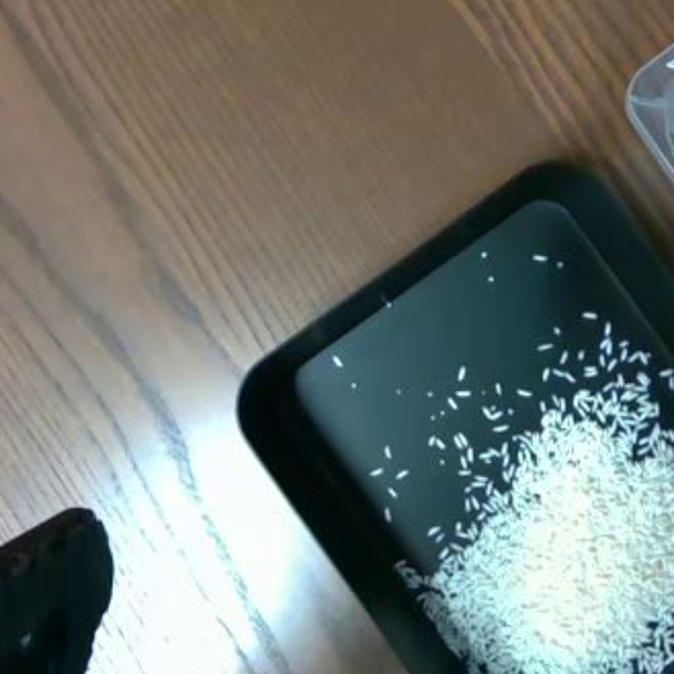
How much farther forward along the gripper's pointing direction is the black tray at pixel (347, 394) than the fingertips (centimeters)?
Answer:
20.2 cm
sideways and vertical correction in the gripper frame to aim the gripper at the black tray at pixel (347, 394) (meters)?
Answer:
left by 0.025 m, then down by 0.109 m
